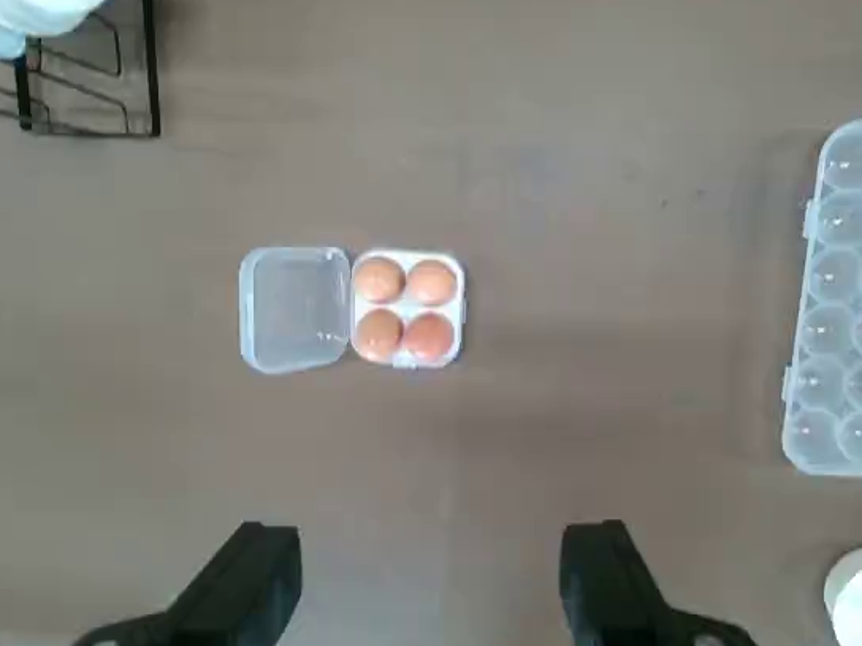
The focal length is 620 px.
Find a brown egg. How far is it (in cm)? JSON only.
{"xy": [379, 281], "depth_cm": 52.8}
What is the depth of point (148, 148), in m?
0.579
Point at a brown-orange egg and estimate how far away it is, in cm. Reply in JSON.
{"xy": [431, 279], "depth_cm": 54.0}
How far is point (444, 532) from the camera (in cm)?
62.8
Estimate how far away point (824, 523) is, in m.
0.592
